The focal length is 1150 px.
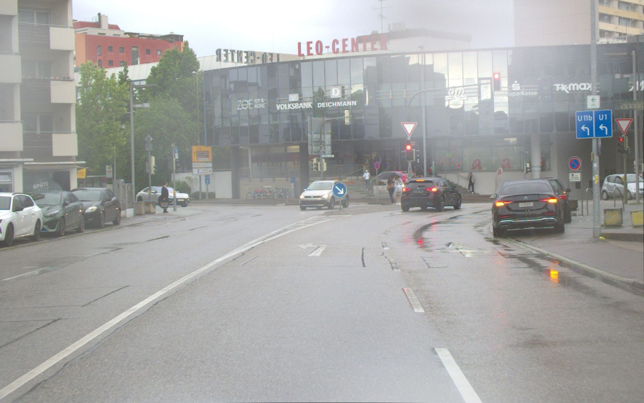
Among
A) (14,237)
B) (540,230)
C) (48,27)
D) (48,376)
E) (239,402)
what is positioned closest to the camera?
(239,402)

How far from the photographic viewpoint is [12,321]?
1257cm

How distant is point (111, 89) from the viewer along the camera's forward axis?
72183mm

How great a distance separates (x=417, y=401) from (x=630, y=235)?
19.4 m

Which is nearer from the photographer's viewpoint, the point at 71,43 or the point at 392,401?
the point at 392,401

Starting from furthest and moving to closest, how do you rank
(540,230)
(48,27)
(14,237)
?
(48,27), (14,237), (540,230)

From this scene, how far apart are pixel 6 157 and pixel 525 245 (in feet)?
87.7

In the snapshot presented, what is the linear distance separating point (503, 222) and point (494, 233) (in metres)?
2.05

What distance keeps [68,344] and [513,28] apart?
1832 cm

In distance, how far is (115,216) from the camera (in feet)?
140

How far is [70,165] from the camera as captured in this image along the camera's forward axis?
195 ft

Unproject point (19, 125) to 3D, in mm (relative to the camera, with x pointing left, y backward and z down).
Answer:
(12301, -47047, -2906)

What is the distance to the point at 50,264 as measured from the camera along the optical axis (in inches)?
893

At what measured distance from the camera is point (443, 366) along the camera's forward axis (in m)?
9.43

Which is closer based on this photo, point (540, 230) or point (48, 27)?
point (540, 230)

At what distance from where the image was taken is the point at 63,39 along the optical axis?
2356 inches

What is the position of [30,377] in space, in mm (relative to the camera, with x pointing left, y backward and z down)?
(2200, -8737, 1356)

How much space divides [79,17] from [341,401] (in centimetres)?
5567

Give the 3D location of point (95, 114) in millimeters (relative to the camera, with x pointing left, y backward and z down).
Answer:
(13789, -70467, -5036)

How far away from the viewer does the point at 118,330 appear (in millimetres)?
11535

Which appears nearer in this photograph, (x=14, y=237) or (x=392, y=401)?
(x=392, y=401)

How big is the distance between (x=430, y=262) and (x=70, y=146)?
41.2 meters

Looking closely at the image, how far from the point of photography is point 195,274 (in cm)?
1829
